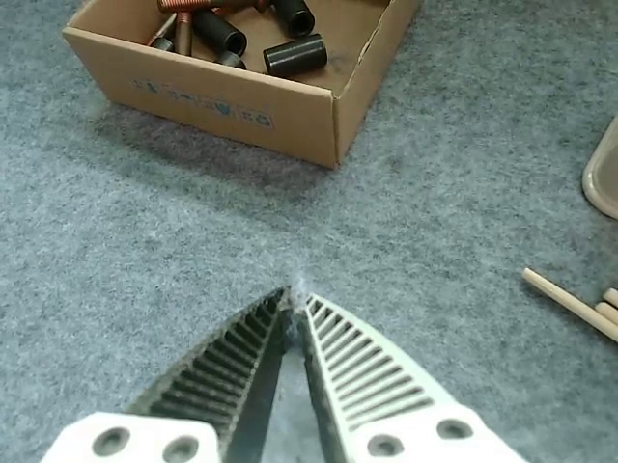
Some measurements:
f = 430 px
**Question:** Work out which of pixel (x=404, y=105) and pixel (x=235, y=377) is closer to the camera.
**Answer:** pixel (x=235, y=377)

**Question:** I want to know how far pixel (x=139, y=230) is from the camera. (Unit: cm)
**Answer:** 22.2

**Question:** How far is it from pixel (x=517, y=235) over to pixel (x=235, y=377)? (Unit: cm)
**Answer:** 16.1

